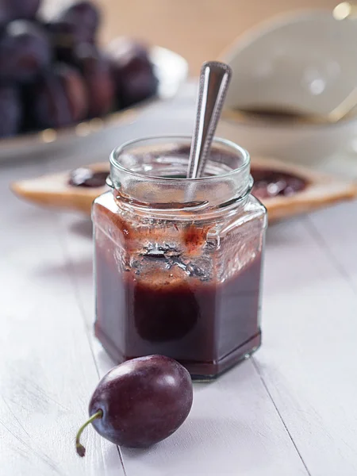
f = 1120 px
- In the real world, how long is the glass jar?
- My estimate is 0.092 m.
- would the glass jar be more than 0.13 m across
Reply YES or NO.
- NO.
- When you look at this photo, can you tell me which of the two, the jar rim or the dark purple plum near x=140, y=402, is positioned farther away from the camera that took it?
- The jar rim is the more distant one.
